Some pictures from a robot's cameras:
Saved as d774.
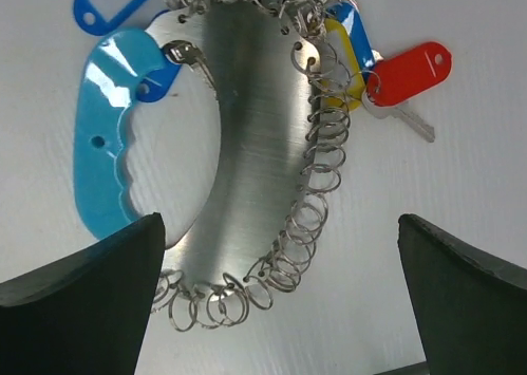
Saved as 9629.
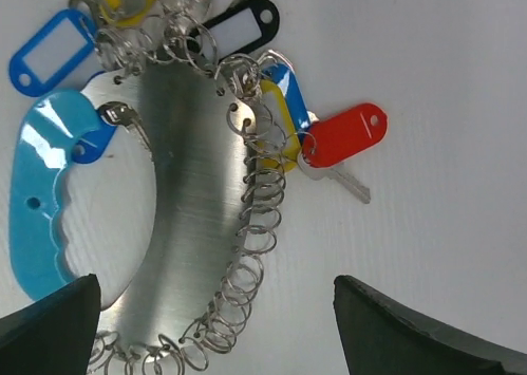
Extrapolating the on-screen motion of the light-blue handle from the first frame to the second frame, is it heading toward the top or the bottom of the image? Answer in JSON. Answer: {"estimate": "the bottom"}
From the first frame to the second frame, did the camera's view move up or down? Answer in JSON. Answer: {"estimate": "up"}
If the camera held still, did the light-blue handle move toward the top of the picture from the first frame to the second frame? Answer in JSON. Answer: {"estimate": "no"}
